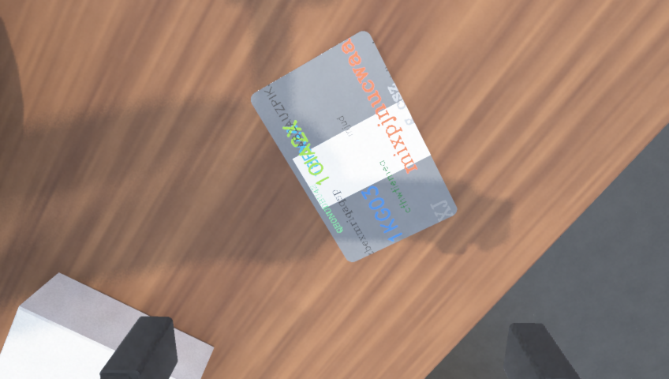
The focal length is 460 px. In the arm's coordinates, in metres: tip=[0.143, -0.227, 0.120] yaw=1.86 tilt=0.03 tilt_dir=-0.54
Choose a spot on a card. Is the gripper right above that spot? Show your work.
Card: pixel (355, 148)
Where the gripper would land: (344, 243)
Gap right in the image: about 0.005 m
Gap up in the image: about 0.044 m
Image right, in the arm's axes = (cos(yaw), sin(yaw)) = (cos(1.86), sin(1.86)) = (-0.285, 0.958)
Image up, in the arm's axes = (-sin(yaw), cos(yaw)) = (-0.958, -0.285)
Move = gap right * image right + gap up * image up = 0.005 * (-0.285, 0.958) + 0.044 * (-0.958, -0.285) = (-0.044, -0.008) m
Target = tip + move = (0.143, -0.227) + (-0.044, -0.008) = (0.099, -0.235) m
Length of the move = sqrt((-0.044)^2 + (-0.008)^2) = 0.045 m
Lined up (within 0.02 m)? 0.045 >= 0.02, so no
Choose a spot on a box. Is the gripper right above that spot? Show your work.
Box: pixel (80, 335)
Where the gripper would land: (344, 243)
Gap right in the image: about -0.111 m
Gap up in the image: about -0.032 m
Image right, in the arm's axes = (cos(yaw), sin(yaw)) = (cos(1.86), sin(1.86)) = (-0.285, 0.958)
Image up, in the arm's axes = (-sin(yaw), cos(yaw)) = (-0.958, -0.285)
Move = gap right * image right + gap up * image up = -0.111 * (-0.285, 0.958) + (-0.032) * (-0.958, -0.285) = (0.062, -0.097) m
Target = tip + move = (0.143, -0.227) + (0.062, -0.097) = (0.205, -0.324) m
Length of the move = sqrt(0.062^2 + (-0.097)^2) = 0.115 m
Lined up (within 0.02 m)? 0.115 >= 0.02, so no
